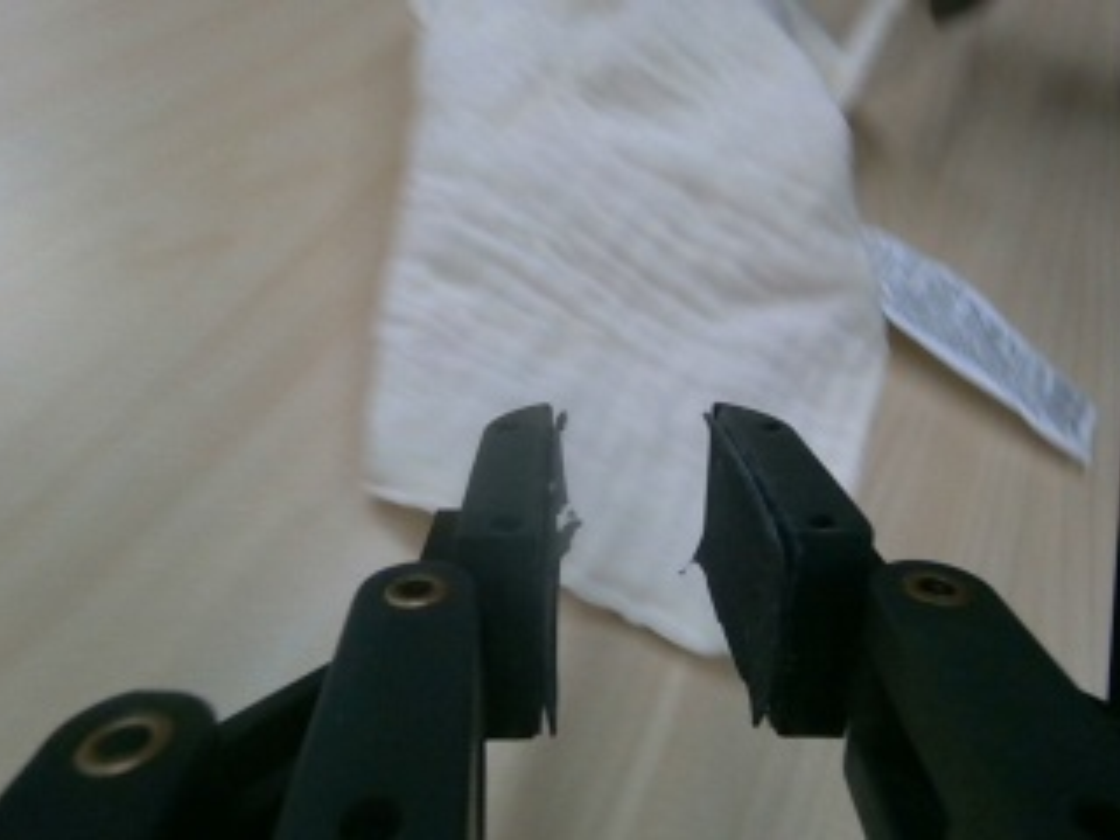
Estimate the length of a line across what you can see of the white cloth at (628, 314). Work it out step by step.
True span ≈ 14.5 cm
Edges: (386, 284), (882, 347)
Span in the image = √((882 − 386)² + (347 − 284)²) = 500 px
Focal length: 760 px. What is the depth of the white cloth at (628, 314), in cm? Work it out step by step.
Distance = focal length × true span ÷ span in the image = 760 × 14.5 ÷ 500 = 22.0 cm
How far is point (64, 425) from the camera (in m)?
0.17
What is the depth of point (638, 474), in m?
0.19
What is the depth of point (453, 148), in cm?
23.4
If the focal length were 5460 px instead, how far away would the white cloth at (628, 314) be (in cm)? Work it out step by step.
Distance = focal length × true span ÷ span in the image = 5460 × 14.5 ÷ 500 = 158.3 cm
